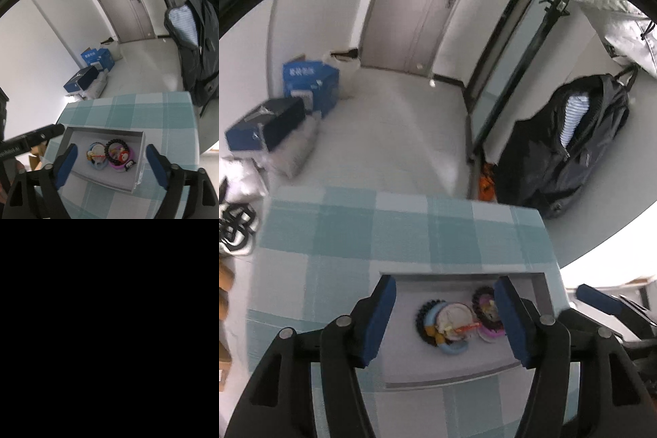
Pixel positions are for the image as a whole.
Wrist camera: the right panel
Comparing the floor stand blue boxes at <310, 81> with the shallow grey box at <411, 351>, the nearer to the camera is the shallow grey box.
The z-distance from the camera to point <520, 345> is 65 mm.
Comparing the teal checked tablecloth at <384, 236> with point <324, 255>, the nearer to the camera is point <324, 255>.
